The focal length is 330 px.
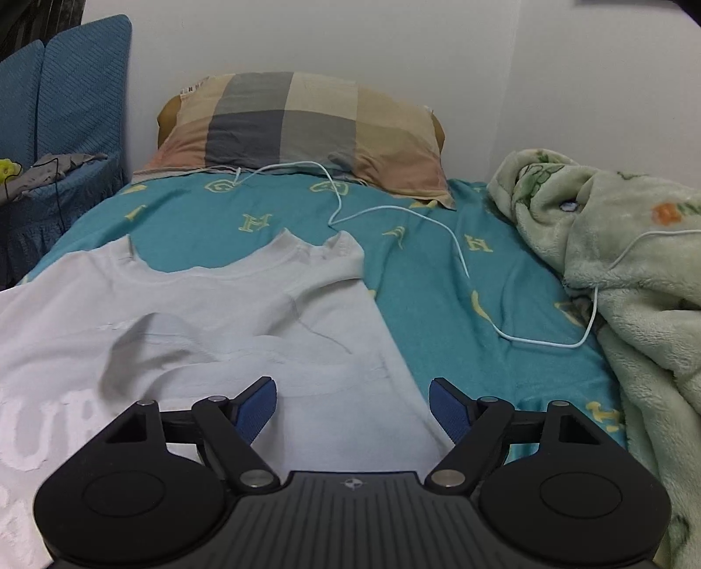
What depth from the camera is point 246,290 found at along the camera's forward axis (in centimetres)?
27.6

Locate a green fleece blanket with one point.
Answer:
[635,272]

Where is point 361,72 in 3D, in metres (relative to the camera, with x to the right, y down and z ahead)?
(0.026, -0.721, 0.823)

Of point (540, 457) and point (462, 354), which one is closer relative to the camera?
point (540, 457)

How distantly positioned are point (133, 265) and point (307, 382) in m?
0.253

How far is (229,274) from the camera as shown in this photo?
297 millimetres

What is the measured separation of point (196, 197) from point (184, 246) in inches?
6.93

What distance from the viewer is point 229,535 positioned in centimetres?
4.3

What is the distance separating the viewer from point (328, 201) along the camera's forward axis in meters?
0.517

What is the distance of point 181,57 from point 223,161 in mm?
533

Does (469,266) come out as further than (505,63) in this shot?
No

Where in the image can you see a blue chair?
[57, 131]

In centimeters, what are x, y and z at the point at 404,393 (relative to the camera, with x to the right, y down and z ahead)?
(3.0, 5.1, 18.6)

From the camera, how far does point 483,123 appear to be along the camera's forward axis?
0.978 metres

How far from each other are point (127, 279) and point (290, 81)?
0.684 m

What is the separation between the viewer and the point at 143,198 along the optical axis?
44.3 cm

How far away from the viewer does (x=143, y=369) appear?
0.160 metres

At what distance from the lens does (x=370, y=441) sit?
0.527ft

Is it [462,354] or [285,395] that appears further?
[462,354]

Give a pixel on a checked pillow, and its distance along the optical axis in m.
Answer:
(302,127), 0.661 m

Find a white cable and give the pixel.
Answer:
(457,242)

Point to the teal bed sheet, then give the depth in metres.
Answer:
(430, 280), 0.377 metres

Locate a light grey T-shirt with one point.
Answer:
(210, 324)
